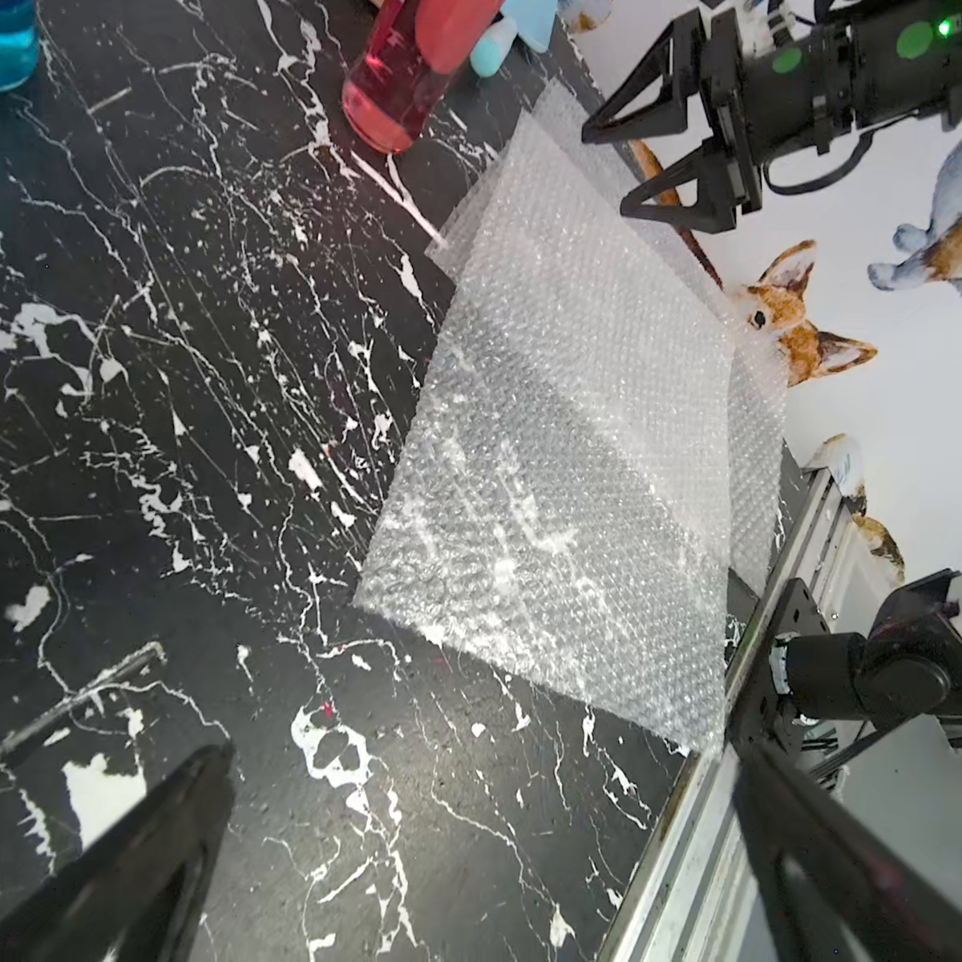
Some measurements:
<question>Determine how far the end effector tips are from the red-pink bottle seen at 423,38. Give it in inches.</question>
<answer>13.5 in</answer>
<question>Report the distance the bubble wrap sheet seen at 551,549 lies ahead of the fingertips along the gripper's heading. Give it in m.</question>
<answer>0.229 m</answer>
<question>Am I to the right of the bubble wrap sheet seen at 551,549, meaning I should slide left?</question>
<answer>no</answer>
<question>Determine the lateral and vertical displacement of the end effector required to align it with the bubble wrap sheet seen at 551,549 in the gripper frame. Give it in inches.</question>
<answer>right by 1.6 in, down by 4.5 in</answer>
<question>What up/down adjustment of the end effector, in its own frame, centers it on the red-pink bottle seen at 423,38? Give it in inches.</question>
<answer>up by 6.0 in</answer>
